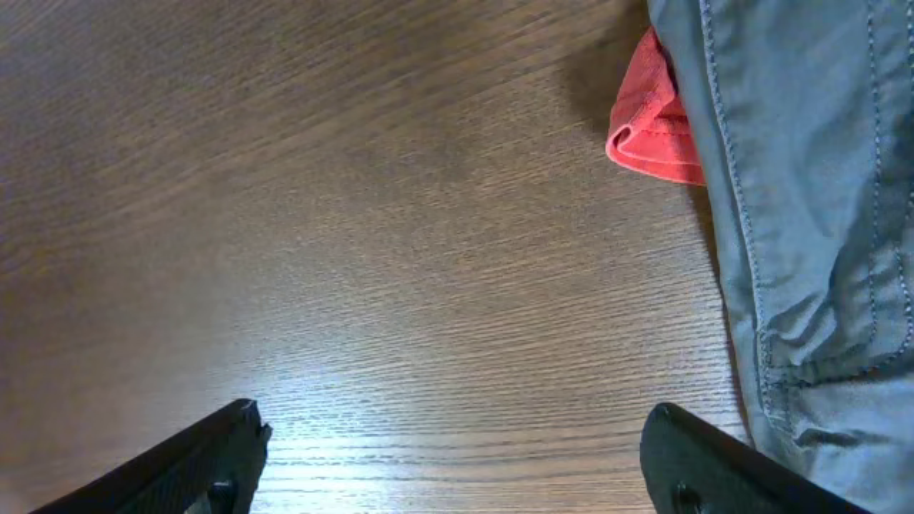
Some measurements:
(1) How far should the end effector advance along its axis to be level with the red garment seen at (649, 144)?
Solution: Approx. 82 millimeters.
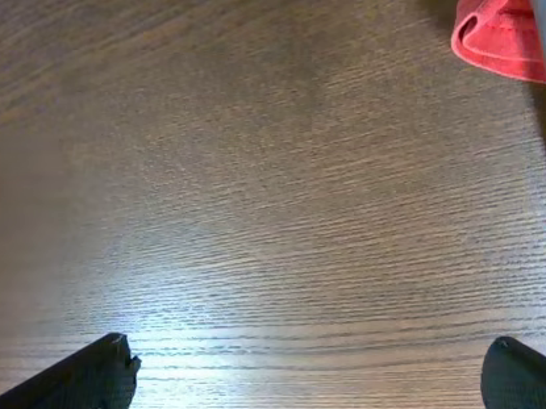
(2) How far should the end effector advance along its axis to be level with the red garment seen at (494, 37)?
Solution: Approx. 79 millimeters.
